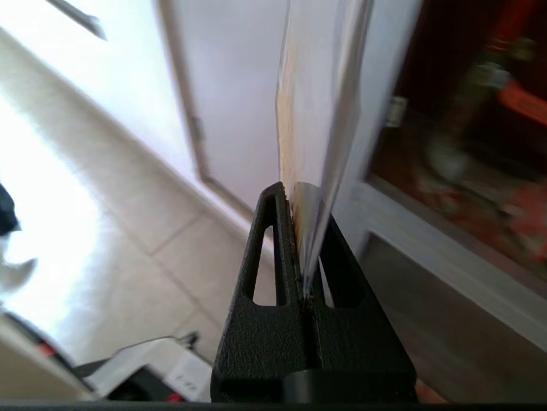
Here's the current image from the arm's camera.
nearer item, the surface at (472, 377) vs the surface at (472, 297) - The surface at (472, 297)
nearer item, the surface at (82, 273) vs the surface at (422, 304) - The surface at (422, 304)
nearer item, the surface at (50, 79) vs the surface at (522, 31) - The surface at (522, 31)
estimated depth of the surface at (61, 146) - 66.7 inches
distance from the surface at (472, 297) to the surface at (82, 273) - 52.5 inches
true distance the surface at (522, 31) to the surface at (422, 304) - 13.4 inches
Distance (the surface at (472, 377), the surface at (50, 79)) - 89.4 inches
